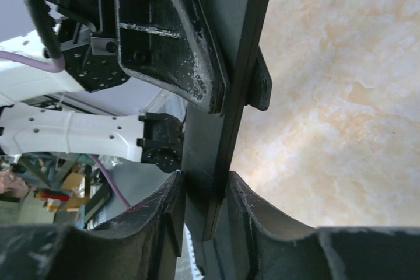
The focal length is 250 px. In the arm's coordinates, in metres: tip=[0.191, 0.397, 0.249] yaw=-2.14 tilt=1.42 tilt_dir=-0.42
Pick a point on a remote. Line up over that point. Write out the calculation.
Remote: pixel (223, 129)
Where the gripper would land: (205, 176)
Offset right in the image: about 0.039 m
Offset up in the image: about 0.004 m
Image right, in the arm's axes = (cos(yaw), sin(yaw)) = (cos(-2.14), sin(-2.14)) = (-0.539, -0.842)
Image up, in the arm's axes = (-sin(yaw), cos(yaw)) = (0.842, -0.539)
Move = offset right * image right + offset up * image up = 0.039 * (-0.539, -0.842) + 0.004 * (0.842, -0.539) = (-0.018, -0.035) m
Goal = tip + move = (0.191, 0.397) + (-0.018, -0.035) = (0.173, 0.362) m
Length of the move = sqrt((-0.018)^2 + (-0.035)^2) = 0.039 m
Lined up already (within 0.02 m)? 0.039 >= 0.02, so no
